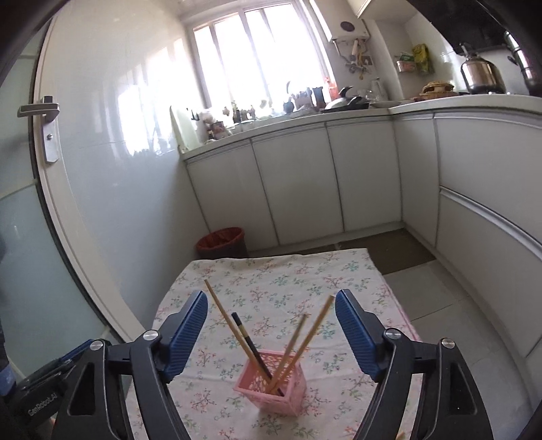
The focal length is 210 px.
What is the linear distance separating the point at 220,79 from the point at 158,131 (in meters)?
1.000

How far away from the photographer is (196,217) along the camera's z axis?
43.89 inches

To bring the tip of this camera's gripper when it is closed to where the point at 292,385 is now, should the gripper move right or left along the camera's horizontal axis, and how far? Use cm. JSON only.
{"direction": "right", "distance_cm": 2.4}

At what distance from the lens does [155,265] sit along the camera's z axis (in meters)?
0.709

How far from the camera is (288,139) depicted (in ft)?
3.230

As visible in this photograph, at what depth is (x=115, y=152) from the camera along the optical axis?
0.532m

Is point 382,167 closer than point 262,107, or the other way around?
point 382,167

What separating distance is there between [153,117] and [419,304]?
1.455 meters

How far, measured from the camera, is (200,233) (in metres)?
1.134

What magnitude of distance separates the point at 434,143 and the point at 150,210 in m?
1.202

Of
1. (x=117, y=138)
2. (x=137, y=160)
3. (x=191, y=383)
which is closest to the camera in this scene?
(x=191, y=383)

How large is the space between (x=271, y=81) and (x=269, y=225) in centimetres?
121.1

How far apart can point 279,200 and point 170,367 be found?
1101 mm

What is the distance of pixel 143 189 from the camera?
695 millimetres

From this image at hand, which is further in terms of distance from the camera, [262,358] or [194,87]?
[194,87]

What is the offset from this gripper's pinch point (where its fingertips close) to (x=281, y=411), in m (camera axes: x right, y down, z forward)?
(0.013, 0.225, 0.106)

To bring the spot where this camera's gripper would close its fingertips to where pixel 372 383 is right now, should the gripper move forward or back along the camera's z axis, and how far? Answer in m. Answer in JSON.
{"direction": "forward", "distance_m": 0.122}

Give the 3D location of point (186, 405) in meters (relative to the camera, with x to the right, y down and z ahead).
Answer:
(-0.163, 0.318, 0.275)

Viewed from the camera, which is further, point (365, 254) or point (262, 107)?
point (262, 107)

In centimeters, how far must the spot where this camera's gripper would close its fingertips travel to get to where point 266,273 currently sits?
49.6

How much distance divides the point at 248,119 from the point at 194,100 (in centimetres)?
45.8

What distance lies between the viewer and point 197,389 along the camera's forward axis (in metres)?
0.311

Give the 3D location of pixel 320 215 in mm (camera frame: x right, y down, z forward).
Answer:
(271, -129, 1159)

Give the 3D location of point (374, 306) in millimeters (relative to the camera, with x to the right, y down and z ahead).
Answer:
(221, 148, 398)

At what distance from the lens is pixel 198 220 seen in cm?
112.5

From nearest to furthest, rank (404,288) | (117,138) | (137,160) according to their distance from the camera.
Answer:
(117,138) → (137,160) → (404,288)

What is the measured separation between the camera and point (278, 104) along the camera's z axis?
4.666ft
